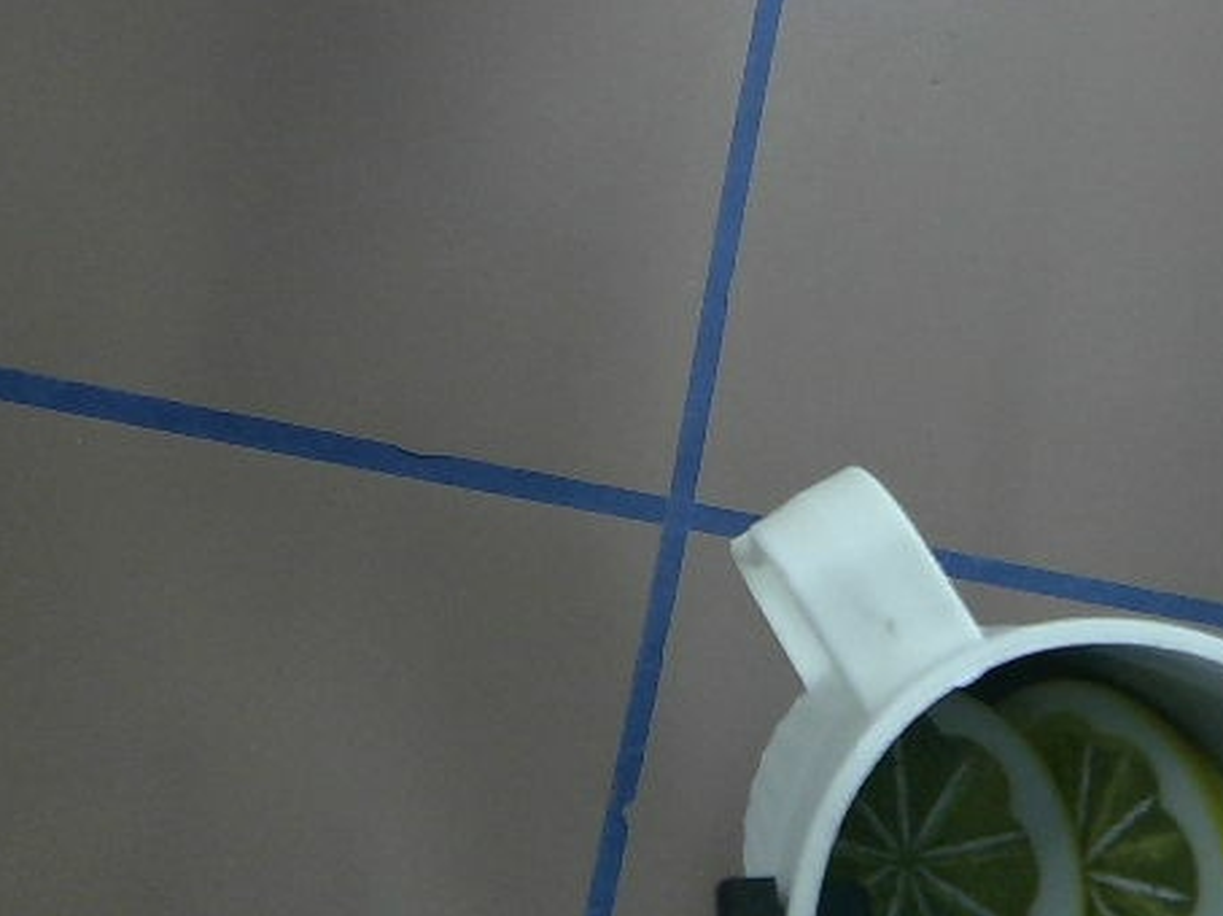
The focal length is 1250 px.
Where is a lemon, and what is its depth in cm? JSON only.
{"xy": [1167, 836], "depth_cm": 22.0}
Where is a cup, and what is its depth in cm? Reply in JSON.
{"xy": [879, 637], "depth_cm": 19.5}
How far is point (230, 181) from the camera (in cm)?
41.5
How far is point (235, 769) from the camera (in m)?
0.40
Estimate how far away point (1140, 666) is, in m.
0.23
